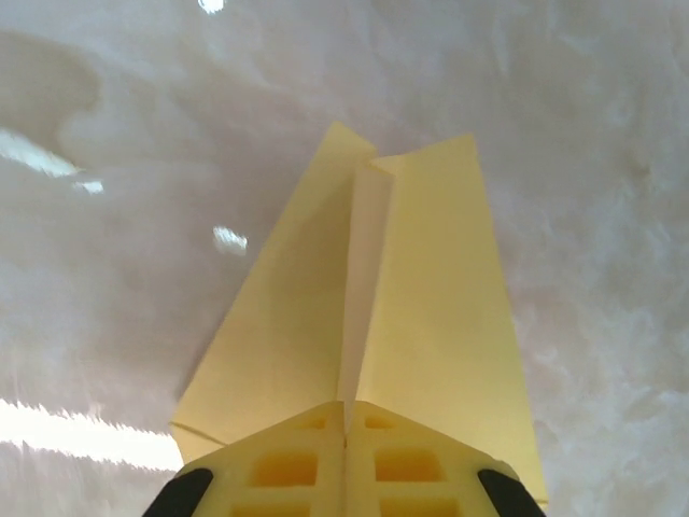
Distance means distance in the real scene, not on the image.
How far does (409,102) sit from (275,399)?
0.344 ft

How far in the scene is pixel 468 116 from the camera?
0.15 meters

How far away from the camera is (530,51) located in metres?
0.15

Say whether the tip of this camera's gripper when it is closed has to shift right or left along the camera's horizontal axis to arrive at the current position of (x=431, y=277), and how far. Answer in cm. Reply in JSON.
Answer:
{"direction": "right", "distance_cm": 3.0}

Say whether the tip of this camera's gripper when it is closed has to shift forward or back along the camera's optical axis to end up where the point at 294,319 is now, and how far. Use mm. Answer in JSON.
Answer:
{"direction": "forward", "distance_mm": 40}

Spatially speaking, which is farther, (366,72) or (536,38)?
(536,38)

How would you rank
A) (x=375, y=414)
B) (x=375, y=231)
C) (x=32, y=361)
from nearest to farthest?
1. (x=375, y=414)
2. (x=32, y=361)
3. (x=375, y=231)

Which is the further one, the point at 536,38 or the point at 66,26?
the point at 536,38

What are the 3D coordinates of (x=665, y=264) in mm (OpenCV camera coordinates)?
(154, 1, 200)

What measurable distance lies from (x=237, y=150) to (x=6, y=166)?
0.181 ft

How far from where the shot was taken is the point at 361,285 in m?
0.14

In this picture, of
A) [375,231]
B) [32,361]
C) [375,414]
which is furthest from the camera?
[375,231]

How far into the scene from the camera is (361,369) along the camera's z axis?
5.70 inches

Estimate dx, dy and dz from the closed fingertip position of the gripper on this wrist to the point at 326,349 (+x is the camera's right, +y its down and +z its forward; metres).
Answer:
(-0.007, -0.007, 0.045)

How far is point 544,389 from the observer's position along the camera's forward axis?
0.18 m

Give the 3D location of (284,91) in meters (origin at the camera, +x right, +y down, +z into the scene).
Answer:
(-0.017, -0.050, 0.122)

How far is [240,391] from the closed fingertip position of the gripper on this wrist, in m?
0.05

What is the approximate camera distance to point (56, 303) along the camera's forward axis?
11.0cm

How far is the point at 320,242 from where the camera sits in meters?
0.13

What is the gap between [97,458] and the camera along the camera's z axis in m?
0.12

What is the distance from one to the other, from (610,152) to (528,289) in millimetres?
68

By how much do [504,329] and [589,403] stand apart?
71mm

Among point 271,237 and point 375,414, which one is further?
point 271,237

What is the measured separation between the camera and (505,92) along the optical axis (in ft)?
0.49

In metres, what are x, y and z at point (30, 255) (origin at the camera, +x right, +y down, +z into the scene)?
(-0.080, -0.002, 0.106)

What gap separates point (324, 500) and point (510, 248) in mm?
131

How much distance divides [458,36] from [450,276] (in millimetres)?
81
